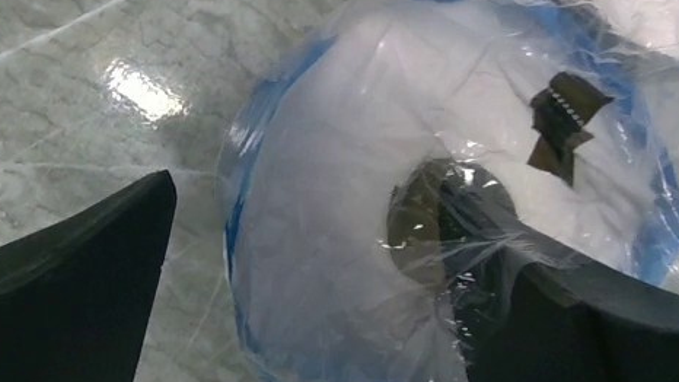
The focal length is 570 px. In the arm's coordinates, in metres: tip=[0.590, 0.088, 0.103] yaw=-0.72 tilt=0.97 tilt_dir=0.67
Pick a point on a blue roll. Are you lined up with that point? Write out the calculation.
Blue roll: at (443, 248)
Going straight down, the gripper lands at: (303, 189)
Offset right in the image ≈ 0.025 m
Offset up in the image ≈ -0.012 m
Image right, in the arm's axes = (cos(yaw), sin(yaw)) = (cos(-0.72), sin(-0.72)) = (0.752, -0.659)
Image up, in the arm's axes = (-sin(yaw), cos(yaw)) = (0.659, 0.752)
Move = offset right · image right + offset up · image up = 0.025 · (0.752, -0.659) + (-0.012) · (0.659, 0.752) = (0.011, -0.025) m
Target = tip + move = (0.590, 0.088) + (0.011, -0.025) = (0.601, 0.063) m
Distance to move = √(0.011² + (-0.025)²) = 0.027 m
Lined up (within 0.02 m)? 0.027 ≥ 0.02, so no
